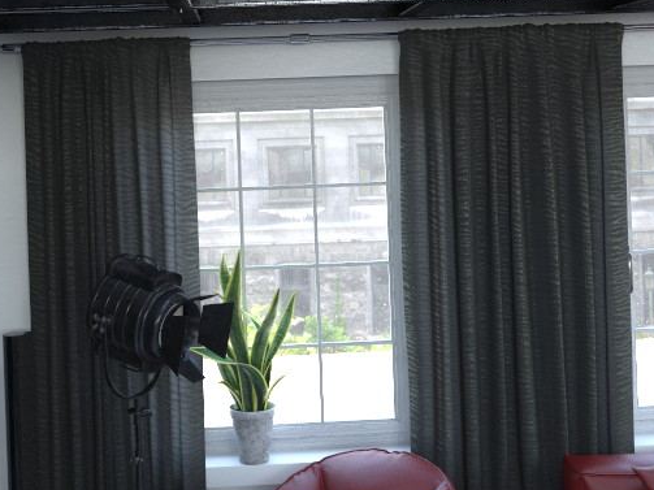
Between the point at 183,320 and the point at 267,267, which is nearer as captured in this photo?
the point at 183,320

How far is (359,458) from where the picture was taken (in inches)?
185

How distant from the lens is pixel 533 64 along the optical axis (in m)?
4.73

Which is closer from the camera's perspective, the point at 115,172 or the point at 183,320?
the point at 183,320

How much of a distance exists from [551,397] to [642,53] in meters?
1.49

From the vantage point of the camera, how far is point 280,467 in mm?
4912

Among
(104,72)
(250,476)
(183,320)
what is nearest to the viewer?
(183,320)

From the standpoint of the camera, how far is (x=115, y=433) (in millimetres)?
4756

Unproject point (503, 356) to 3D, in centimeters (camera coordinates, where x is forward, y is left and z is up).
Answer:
(485, -72, -45)

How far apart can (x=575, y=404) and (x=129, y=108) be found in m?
2.21

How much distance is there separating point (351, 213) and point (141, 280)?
1.25m

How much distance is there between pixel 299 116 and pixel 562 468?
1.82 m

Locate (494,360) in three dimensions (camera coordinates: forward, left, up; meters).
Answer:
(4.86, -0.69, -0.47)

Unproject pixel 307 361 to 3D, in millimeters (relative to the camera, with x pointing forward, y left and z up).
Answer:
(5065, 85, -498)

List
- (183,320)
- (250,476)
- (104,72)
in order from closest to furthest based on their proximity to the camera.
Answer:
(183,320) < (104,72) < (250,476)

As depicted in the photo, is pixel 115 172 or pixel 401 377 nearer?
pixel 115 172

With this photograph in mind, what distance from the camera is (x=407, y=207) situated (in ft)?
15.8

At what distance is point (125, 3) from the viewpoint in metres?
3.78

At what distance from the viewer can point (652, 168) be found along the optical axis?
508cm

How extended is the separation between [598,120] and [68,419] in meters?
2.51

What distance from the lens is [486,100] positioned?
473 centimetres

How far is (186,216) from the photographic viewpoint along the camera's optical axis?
4.70 m

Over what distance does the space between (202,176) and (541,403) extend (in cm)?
171
